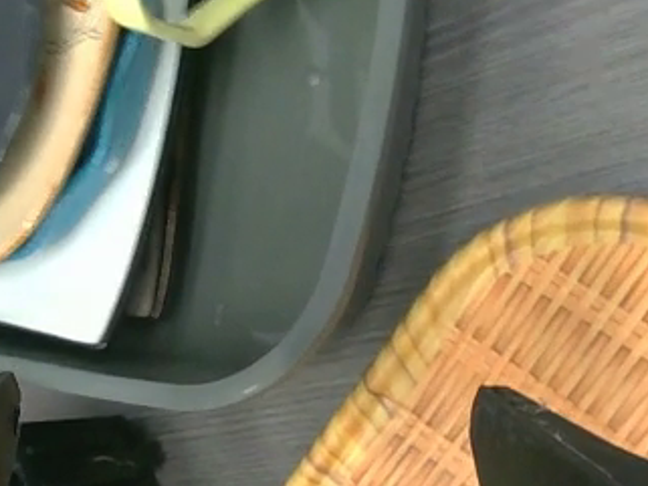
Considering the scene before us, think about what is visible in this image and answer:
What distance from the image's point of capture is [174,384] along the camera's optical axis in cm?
24.8

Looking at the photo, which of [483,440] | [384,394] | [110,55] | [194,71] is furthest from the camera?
[194,71]

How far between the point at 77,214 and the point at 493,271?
0.522 feet

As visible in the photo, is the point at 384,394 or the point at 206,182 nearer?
the point at 384,394

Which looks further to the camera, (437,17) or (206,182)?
(206,182)

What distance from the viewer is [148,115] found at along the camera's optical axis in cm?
30.0

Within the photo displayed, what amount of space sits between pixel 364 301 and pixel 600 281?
83 millimetres

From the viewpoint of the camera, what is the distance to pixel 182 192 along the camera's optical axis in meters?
0.333

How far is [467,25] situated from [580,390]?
0.432 ft

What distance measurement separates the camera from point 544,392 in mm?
244

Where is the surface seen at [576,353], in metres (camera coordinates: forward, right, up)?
(0.240, 0.075, -0.033)

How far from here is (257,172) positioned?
1.047ft

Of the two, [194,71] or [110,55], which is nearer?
[110,55]

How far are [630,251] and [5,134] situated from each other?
217mm

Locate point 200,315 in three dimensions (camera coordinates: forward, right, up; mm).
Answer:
(322, -51, -30)

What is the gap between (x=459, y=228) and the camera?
0.911 ft

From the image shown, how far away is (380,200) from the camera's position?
23.9cm

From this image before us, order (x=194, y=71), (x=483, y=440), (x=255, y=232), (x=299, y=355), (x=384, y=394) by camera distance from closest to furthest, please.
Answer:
(x=483, y=440) < (x=299, y=355) < (x=384, y=394) < (x=255, y=232) < (x=194, y=71)

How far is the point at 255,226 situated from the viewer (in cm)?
31.6

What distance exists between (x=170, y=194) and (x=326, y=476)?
0.406 feet

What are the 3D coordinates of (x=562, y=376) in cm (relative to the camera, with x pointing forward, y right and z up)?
(24.2, 7.1, -4.0)

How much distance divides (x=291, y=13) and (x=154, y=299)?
12.6 cm

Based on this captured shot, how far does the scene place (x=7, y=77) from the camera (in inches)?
11.56
